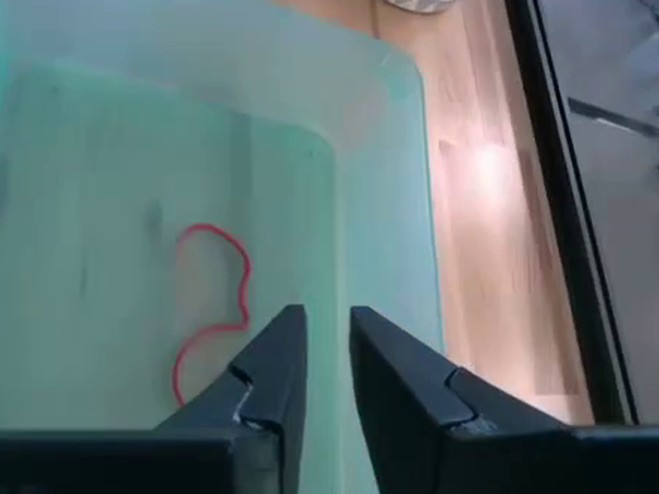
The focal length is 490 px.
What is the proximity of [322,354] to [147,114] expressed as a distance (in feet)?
0.48

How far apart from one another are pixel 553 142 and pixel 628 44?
261.6cm

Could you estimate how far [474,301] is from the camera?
0.30 m

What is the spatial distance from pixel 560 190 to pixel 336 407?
23.4 centimetres

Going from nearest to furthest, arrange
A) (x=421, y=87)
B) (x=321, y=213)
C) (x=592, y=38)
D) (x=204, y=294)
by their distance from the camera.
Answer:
1. (x=204, y=294)
2. (x=321, y=213)
3. (x=421, y=87)
4. (x=592, y=38)

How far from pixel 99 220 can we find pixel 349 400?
14.4 centimetres

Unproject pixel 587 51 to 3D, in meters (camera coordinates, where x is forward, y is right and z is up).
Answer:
(2.251, 1.146, 0.871)

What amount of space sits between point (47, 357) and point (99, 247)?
0.161 ft

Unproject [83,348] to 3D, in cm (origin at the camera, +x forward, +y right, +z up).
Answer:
(18.8, -9.9, -4.1)

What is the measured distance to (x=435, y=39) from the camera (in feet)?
1.18

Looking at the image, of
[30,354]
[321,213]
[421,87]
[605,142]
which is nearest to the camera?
[30,354]

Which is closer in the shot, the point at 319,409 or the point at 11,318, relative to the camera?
the point at 11,318

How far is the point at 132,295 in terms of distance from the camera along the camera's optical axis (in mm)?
203

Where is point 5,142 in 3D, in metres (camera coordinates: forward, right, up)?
(0.197, -0.138, 0.044)

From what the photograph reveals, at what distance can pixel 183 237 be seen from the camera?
223 mm

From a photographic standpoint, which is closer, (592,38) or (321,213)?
(321,213)

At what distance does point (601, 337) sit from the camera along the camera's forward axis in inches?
12.76

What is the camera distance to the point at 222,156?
0.25 metres

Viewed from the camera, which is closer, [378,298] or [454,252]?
[378,298]

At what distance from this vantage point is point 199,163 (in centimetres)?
23.8

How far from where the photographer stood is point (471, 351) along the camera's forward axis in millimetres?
286

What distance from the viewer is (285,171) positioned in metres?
0.26

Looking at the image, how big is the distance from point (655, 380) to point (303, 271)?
73.33 inches
